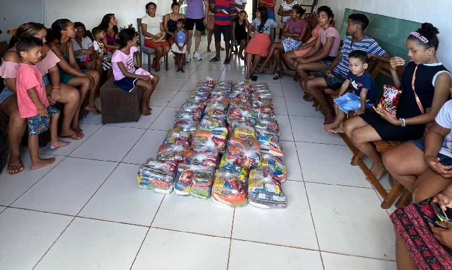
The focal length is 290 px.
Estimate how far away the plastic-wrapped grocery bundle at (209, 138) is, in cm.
237.3
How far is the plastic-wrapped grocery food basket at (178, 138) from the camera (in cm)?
247.7
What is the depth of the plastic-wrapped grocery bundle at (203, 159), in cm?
221.1
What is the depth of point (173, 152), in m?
2.264
